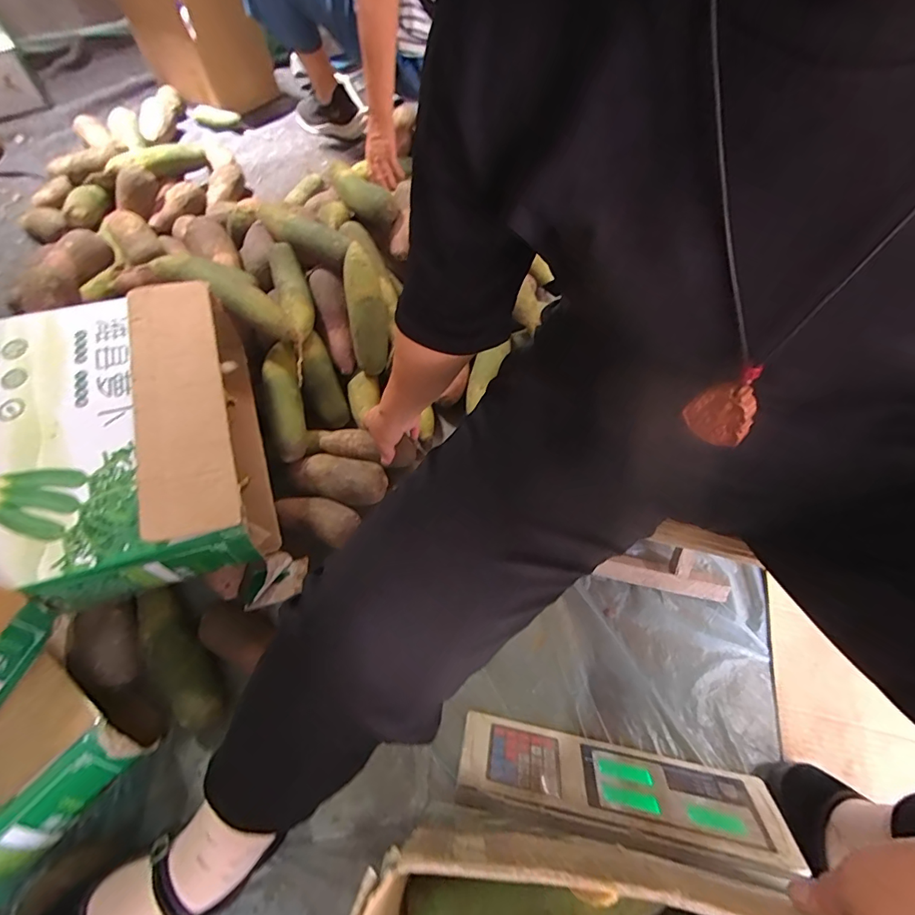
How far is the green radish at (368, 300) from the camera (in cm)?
72.1
